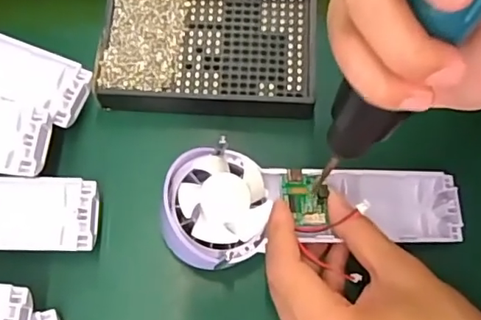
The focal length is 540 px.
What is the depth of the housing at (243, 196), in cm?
31.0
